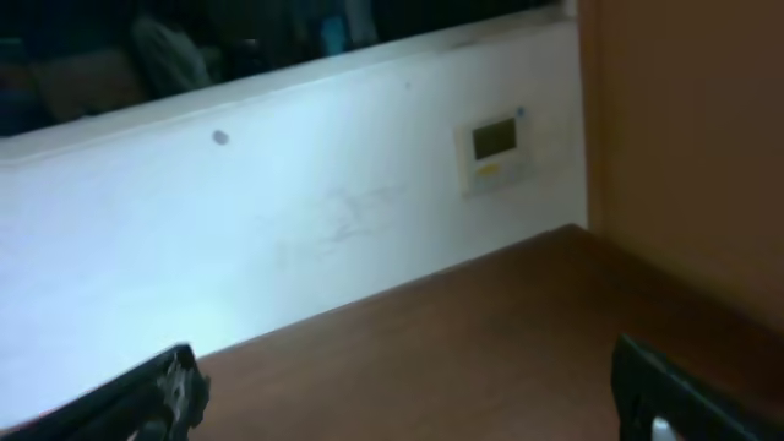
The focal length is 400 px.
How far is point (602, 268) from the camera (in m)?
0.64
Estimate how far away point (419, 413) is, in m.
0.48
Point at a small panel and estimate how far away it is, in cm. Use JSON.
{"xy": [494, 148], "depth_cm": 66.0}
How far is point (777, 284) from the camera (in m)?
0.48
